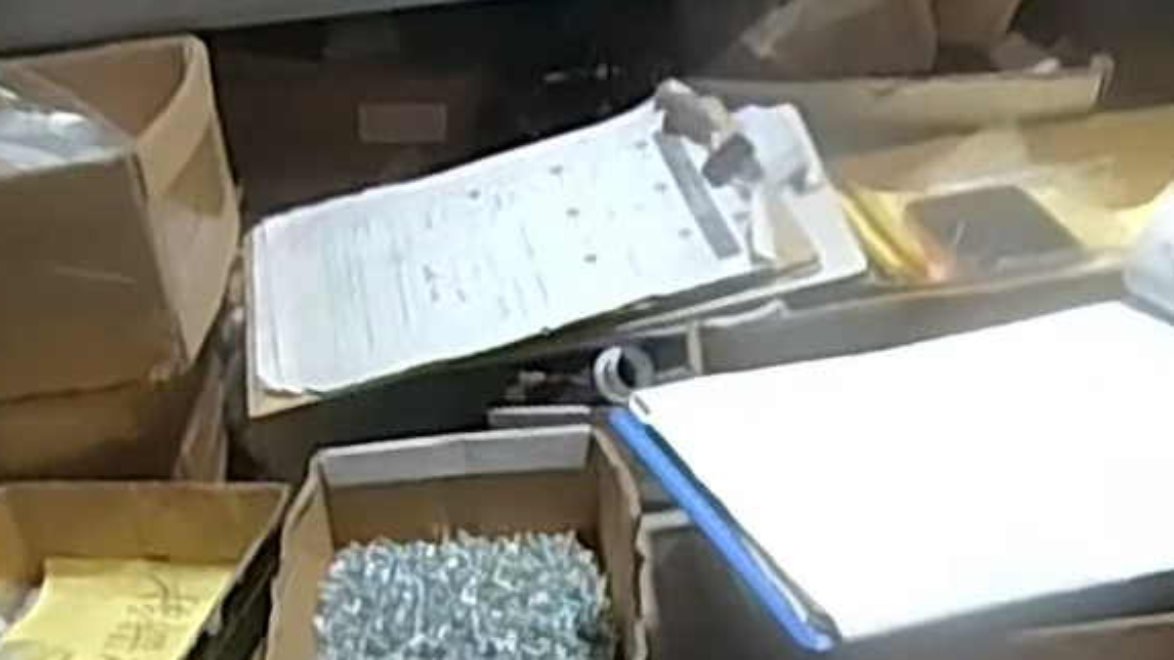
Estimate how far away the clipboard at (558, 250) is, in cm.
92.6
